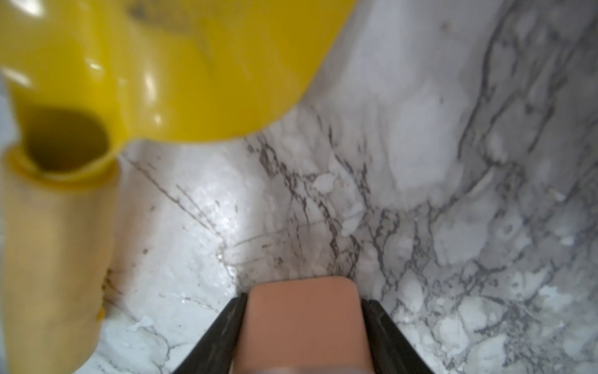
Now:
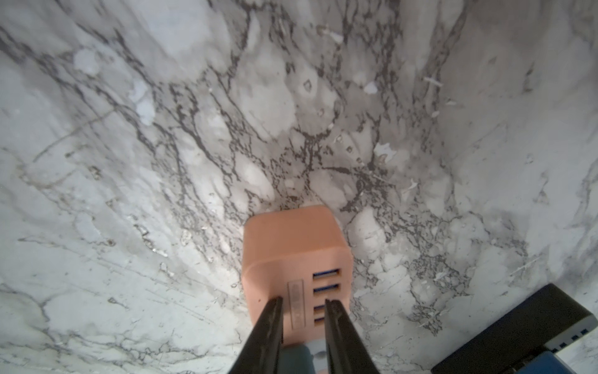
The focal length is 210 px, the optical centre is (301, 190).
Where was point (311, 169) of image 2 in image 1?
[468, 294]
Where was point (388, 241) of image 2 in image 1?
[504, 366]
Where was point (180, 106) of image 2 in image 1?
[382, 226]
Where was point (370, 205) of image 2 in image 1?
[506, 333]
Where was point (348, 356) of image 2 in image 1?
on the gripper
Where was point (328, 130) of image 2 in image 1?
[504, 266]
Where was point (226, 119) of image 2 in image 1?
[416, 242]
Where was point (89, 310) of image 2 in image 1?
hidden
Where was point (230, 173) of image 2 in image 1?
[392, 284]
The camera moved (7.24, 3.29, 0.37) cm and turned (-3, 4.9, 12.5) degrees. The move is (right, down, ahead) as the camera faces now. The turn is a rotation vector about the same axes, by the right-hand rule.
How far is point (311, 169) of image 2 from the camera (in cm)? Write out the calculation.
Same point in image 1: (468, 294)
Lens distortion: small, but non-square pixels can throw off triangulation
Estimated depth ≈ 10.3 cm
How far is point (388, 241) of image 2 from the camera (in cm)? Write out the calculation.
Same point in image 1: (504, 366)
Lens distortion: small, but non-square pixels can throw off triangulation
Estimated depth ≈ 13.7 cm
